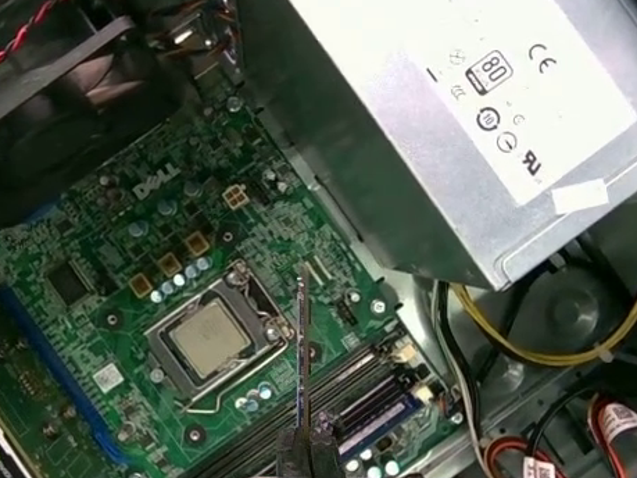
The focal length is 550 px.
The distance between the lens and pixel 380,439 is 0.287 meters.
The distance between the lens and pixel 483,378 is 0.308 meters.
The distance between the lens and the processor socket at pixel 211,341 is 0.283 meters.
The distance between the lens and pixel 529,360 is 0.272 meters.
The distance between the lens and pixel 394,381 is 0.288 meters.
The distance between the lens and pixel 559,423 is 0.311 meters.
